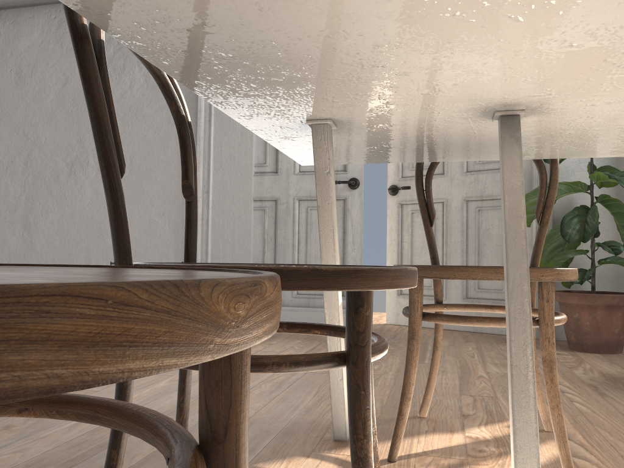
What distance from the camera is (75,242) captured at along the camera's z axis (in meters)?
4.15

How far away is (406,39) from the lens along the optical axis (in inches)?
28.0

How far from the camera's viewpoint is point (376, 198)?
45.0 meters

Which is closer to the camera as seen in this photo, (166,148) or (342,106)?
(342,106)

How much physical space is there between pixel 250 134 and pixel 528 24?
330cm

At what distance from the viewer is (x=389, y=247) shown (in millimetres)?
3990

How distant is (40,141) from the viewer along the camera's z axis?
4270 millimetres

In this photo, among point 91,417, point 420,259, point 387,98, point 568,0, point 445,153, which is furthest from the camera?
point 420,259

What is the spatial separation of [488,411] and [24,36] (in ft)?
14.7

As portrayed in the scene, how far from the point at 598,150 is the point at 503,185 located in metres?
0.56

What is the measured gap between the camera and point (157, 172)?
13.2ft

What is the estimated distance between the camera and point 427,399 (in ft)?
5.18

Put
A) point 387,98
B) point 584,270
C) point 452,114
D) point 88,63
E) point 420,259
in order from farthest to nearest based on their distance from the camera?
point 420,259 → point 584,270 → point 452,114 → point 387,98 → point 88,63

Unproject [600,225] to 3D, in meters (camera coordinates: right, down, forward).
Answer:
(1.75, -0.08, 3.28)

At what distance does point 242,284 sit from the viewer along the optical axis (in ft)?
0.70

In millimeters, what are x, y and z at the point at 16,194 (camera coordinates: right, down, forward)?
(-2352, -355, 4305)

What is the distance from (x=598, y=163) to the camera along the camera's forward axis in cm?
330

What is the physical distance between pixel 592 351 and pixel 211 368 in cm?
294

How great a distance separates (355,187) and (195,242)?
2.72m

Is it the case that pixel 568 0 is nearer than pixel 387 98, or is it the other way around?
pixel 568 0

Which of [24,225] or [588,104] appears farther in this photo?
[24,225]

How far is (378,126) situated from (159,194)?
10.2ft

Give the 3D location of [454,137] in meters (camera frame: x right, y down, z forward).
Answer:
(0.33, -0.24, 1.26)
